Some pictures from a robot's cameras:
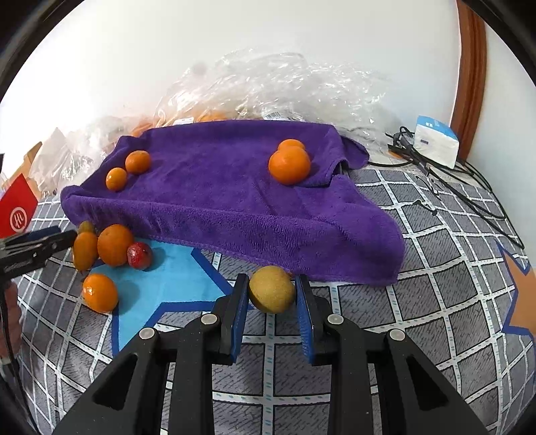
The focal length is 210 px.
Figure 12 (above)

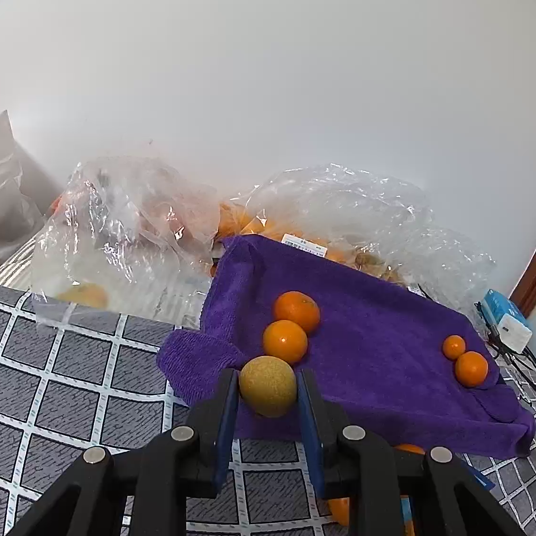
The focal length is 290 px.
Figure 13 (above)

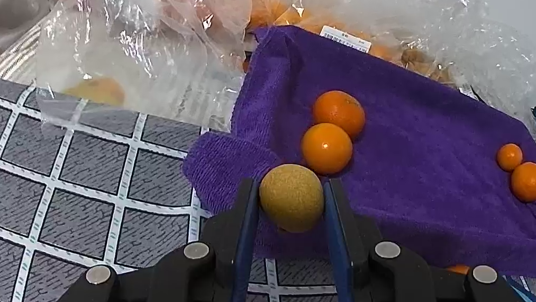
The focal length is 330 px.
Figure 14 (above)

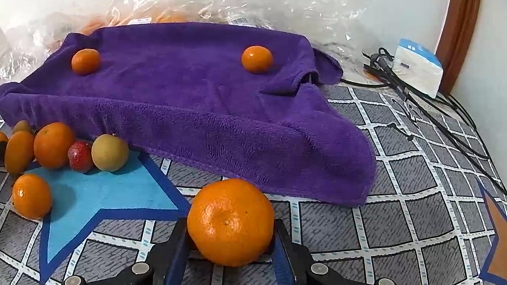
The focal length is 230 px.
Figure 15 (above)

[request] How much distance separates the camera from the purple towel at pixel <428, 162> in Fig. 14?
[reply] Roughly 10.5 in.
